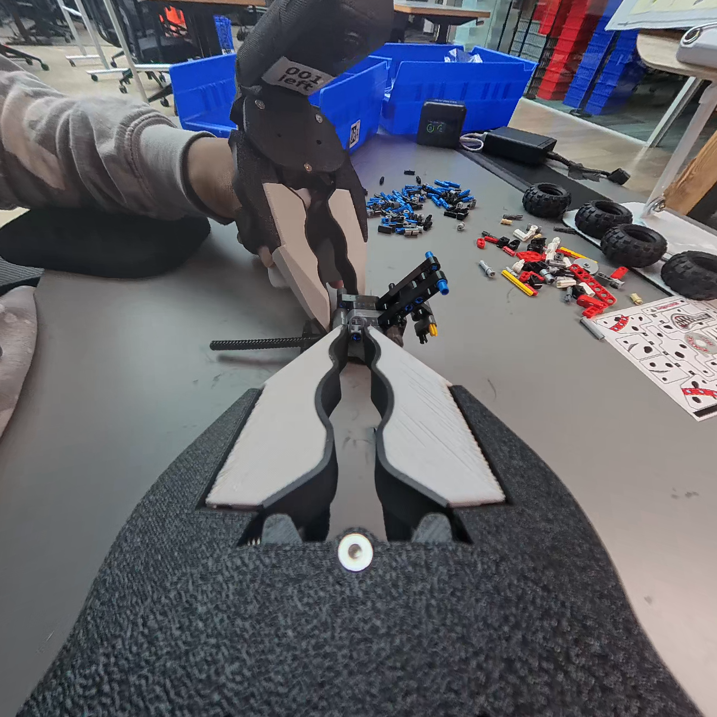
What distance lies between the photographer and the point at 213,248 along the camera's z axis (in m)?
0.314

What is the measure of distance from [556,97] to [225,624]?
19.164ft

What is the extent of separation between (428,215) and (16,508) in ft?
1.404

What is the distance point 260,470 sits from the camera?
7.0 cm

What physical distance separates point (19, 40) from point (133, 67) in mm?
4440

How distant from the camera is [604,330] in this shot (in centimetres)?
26.4

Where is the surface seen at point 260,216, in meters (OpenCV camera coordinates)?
(-0.060, -0.088, 0.185)

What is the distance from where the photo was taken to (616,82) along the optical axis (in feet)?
10.838

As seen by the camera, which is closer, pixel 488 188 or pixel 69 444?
pixel 69 444

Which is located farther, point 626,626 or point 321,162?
point 321,162

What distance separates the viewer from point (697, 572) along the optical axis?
154 millimetres

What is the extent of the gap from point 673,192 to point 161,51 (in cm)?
373.3

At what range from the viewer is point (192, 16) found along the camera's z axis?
201.8 cm

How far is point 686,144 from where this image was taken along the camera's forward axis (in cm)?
32.2

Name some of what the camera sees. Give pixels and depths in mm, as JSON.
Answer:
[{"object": "black ribbed rod", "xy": [256, 344], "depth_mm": 221}, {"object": "sticker sheet", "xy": [667, 349], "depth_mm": 253}, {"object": "assembly", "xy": [411, 287], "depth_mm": 185}]

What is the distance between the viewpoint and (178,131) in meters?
0.232

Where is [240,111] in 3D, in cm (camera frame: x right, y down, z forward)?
(-7.4, -15.5, 18.9)

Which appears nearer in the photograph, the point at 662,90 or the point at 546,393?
the point at 546,393
